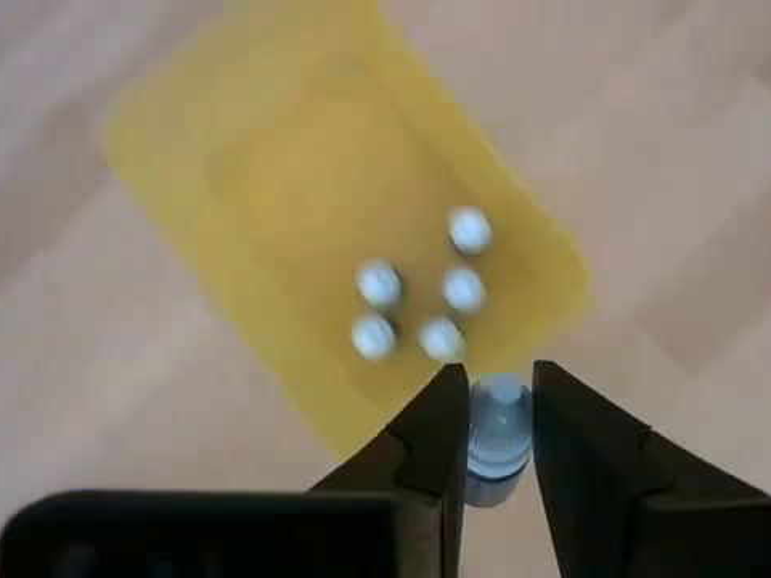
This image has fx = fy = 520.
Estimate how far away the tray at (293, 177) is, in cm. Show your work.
True span ≈ 16.6 cm
Opposite edges: (222, 310), (461, 113)
Span in pixels = √((461 - 222)² + (310 - 113)²) = 310 px
Distance from the camera = focal length × true span / span in pixels = 520 × 16.6 / 310 = 27.8 cm
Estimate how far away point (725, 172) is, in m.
0.267
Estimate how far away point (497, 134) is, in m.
0.275
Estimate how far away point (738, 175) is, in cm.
26.6
